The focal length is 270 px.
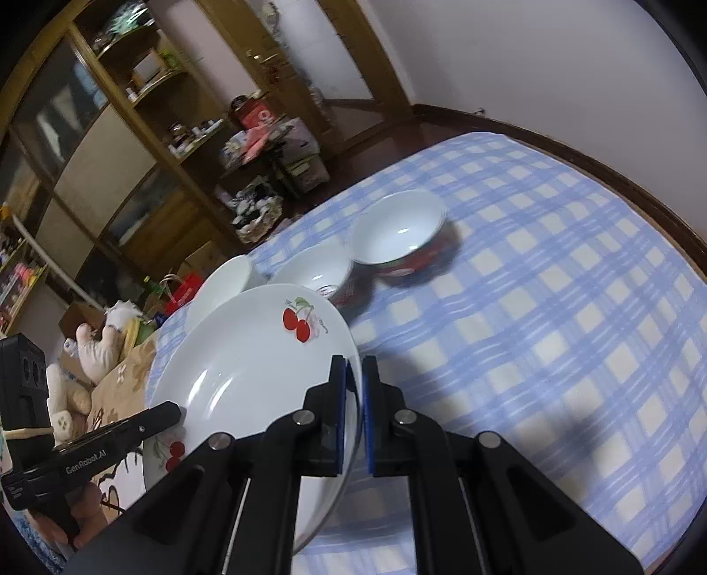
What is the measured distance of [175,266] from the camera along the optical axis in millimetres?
1443

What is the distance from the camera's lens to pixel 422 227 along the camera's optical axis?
30.6 centimetres

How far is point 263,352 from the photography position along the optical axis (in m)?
0.191

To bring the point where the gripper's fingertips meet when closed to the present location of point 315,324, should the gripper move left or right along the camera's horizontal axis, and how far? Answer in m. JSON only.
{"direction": "left", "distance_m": 0.023}

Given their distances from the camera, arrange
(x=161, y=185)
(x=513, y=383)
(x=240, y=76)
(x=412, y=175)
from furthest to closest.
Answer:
(x=240, y=76)
(x=161, y=185)
(x=412, y=175)
(x=513, y=383)

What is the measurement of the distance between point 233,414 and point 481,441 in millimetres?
173

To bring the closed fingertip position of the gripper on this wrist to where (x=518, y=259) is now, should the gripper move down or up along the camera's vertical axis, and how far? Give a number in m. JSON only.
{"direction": "up", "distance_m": 0.071}

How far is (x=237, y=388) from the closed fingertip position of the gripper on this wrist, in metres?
0.112

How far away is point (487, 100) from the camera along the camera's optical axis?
3.481 ft

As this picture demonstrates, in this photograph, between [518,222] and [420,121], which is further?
[420,121]

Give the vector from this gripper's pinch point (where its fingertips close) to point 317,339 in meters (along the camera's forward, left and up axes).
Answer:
(0.036, 0.022, 0.009)

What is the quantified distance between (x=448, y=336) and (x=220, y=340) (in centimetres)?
19.9

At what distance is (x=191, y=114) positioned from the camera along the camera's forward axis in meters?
1.080

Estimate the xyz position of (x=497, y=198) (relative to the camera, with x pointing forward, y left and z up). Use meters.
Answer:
(0.303, -0.189, 0.124)

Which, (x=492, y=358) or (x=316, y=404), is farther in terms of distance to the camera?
(x=492, y=358)

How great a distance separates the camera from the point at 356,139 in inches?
72.79

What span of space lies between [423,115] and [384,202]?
198.1 centimetres

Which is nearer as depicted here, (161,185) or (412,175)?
(412,175)

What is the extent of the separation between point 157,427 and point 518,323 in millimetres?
310

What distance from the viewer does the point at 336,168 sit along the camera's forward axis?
175.0 centimetres

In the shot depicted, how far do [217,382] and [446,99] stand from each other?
1947 mm

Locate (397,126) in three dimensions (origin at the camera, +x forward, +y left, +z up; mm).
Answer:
(1848, -358, 1322)

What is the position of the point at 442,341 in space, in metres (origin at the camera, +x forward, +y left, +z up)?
(0.236, -0.082, -0.043)

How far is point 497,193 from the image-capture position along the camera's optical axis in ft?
1.017

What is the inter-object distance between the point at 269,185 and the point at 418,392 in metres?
1.561

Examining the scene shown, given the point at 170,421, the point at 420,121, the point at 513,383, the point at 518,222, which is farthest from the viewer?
the point at 420,121

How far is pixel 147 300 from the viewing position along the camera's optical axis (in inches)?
46.73
